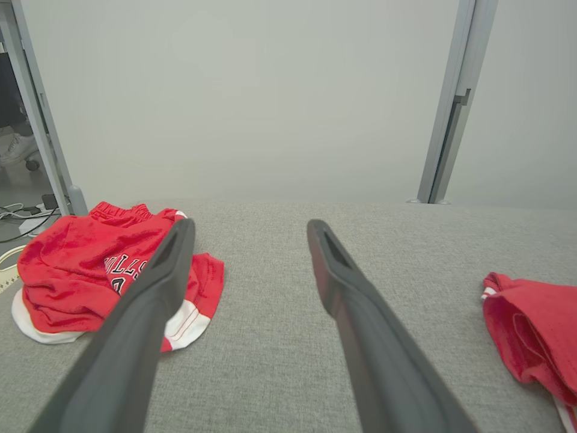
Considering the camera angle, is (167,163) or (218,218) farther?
(167,163)

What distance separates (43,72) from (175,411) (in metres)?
0.90

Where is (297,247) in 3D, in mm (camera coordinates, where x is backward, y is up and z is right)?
(-345, -36, 10)

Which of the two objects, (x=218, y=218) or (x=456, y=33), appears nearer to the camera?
(x=218, y=218)

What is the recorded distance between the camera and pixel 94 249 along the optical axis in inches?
11.05

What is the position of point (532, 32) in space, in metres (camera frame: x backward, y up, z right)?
(-0.586, 0.361, 0.477)

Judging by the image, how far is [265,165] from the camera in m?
0.76

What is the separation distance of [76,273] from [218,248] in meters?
0.14

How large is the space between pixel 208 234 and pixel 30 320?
197 mm

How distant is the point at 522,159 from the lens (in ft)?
2.33

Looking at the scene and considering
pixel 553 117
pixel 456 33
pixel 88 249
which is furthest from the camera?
pixel 553 117

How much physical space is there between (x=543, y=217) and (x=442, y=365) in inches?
13.02

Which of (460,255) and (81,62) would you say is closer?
(460,255)

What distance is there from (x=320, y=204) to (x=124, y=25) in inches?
24.32

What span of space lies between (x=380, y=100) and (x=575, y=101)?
1.312 ft

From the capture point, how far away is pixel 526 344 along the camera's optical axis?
0.21 metres

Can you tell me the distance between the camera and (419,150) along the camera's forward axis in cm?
71.7

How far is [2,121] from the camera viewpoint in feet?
4.64

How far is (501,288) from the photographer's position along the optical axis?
263mm

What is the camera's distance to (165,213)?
35.2cm

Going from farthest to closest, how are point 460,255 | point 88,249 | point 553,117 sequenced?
point 553,117
point 460,255
point 88,249

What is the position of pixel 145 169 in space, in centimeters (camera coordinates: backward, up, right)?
(-79.7, 13.3, -40.6)

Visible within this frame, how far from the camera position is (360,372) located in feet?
0.22
